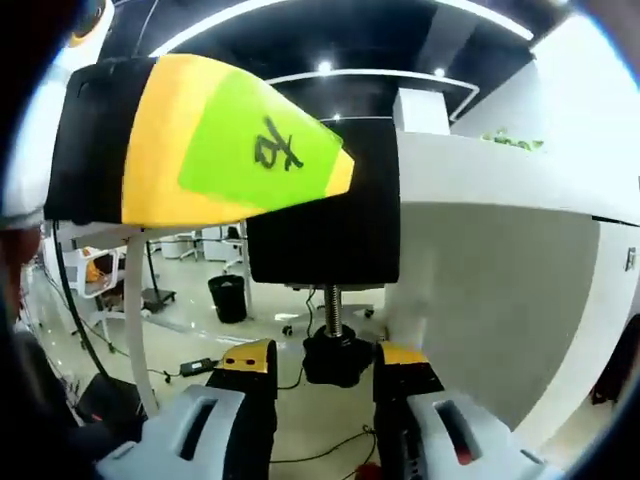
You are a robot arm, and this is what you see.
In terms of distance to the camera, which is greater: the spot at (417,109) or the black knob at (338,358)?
The spot at (417,109)

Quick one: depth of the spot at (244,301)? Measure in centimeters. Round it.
Approximately 136 centimeters

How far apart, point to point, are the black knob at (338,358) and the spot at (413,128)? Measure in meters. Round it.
Approximately 3.25 meters

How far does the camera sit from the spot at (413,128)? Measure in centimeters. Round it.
Approximately 259 centimeters

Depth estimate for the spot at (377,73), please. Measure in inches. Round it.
Approximately 88 inches

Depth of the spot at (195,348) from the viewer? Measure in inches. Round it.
Approximately 36 inches

